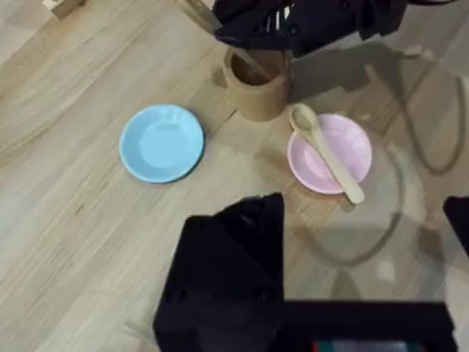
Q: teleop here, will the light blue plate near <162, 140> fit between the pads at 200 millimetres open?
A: Yes.
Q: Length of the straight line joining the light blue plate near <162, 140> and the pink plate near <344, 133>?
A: 176 millimetres.
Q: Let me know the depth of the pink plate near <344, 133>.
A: 343 millimetres.
